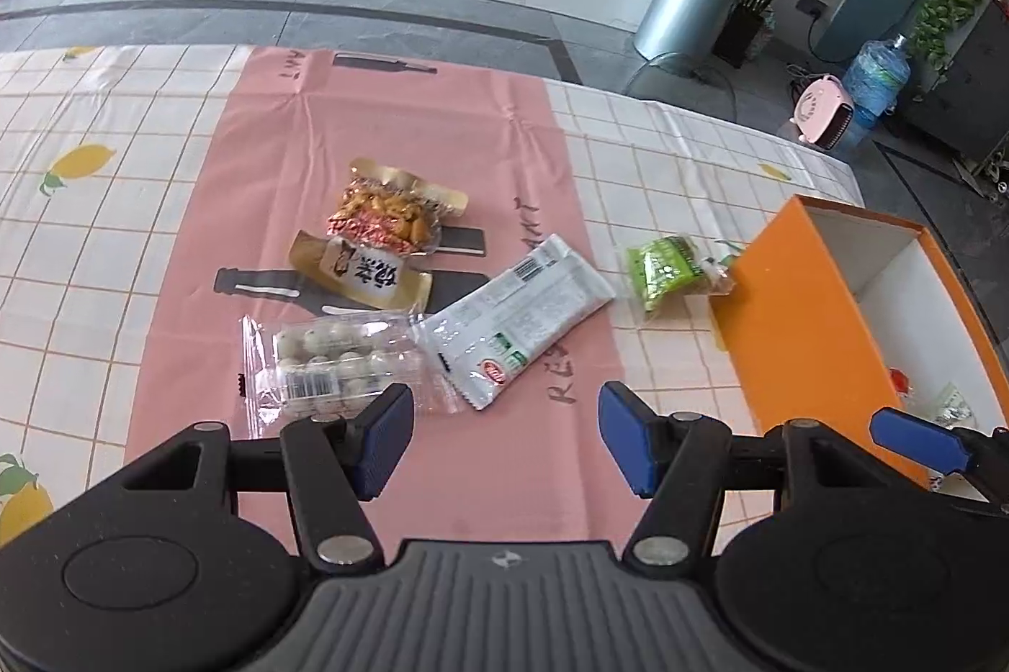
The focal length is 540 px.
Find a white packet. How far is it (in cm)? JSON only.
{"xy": [497, 329], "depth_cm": 32.6}
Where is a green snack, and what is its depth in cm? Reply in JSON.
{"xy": [669, 264], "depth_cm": 36.3}
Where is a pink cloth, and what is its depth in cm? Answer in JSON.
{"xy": [521, 469], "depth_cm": 28.5}
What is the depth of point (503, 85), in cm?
51.5
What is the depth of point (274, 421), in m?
0.25
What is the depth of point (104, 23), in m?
1.04
